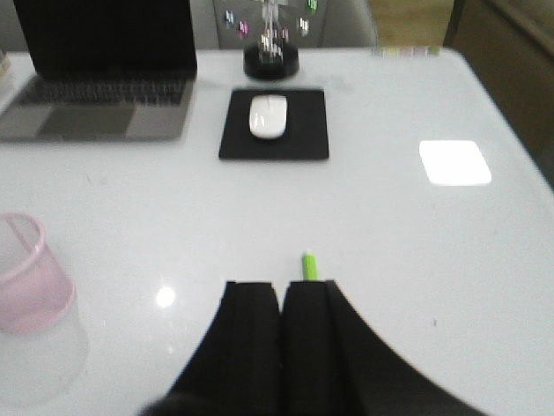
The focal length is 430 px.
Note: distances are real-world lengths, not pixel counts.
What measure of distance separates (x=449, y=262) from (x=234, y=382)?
1.538 ft

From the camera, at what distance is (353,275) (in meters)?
0.49

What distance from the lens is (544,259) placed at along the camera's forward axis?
1.649 ft

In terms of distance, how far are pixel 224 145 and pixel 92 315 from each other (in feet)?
0.98

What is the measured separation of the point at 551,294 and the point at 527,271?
0.108 feet

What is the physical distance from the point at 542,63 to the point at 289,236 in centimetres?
99.3

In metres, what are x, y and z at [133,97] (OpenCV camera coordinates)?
(-0.241, -0.186, 0.726)

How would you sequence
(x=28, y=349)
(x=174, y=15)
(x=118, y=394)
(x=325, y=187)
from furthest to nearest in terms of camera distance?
1. (x=174, y=15)
2. (x=325, y=187)
3. (x=28, y=349)
4. (x=118, y=394)

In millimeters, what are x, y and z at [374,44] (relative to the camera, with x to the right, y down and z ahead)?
(199, -333, 883)

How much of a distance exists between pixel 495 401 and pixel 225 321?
391mm

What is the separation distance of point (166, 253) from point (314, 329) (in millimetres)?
438

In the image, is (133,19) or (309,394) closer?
(309,394)

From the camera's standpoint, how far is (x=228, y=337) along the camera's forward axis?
94 millimetres

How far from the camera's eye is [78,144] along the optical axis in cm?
65.3

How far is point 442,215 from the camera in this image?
54.9 cm

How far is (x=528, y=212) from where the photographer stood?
0.55m

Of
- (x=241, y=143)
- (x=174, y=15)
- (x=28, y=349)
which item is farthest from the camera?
(x=174, y=15)

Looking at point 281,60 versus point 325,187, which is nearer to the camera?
point 325,187

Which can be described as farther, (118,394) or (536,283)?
(536,283)

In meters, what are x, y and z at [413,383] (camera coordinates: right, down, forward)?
(0.024, 0.031, 0.078)

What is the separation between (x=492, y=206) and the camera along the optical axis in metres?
0.56

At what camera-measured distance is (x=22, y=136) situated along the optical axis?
653 millimetres

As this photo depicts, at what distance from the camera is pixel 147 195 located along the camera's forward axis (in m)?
0.58
